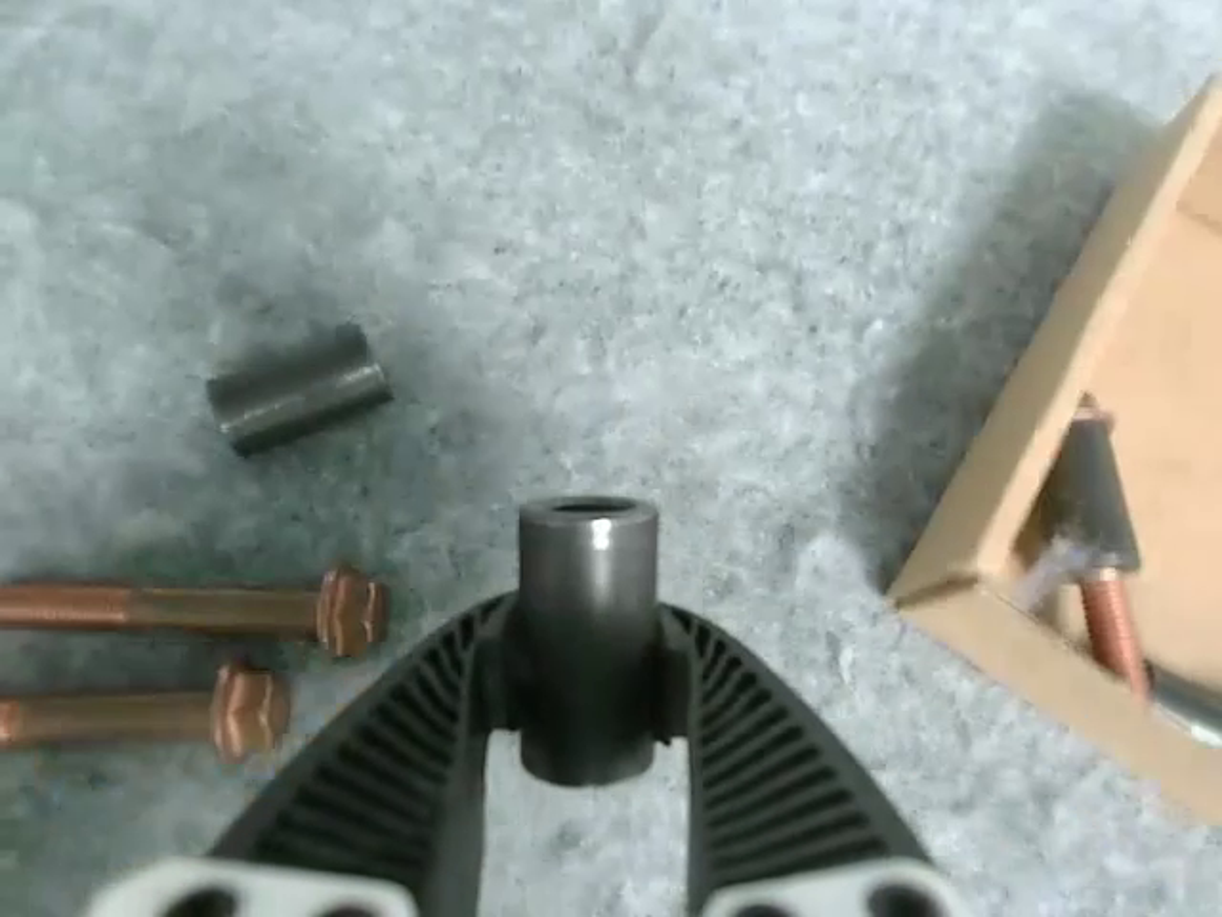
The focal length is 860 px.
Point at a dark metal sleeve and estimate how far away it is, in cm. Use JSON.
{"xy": [287, 396], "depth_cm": 17.5}
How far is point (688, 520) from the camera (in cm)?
19.1
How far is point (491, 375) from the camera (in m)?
0.20
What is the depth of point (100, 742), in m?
0.16
